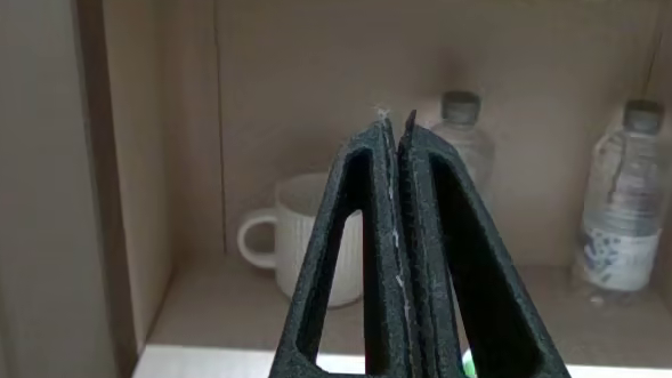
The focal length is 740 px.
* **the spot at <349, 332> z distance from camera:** 631 mm
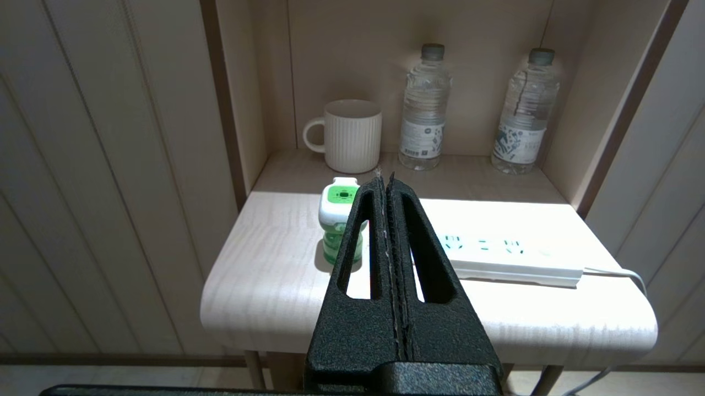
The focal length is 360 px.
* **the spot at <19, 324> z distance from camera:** 940 mm
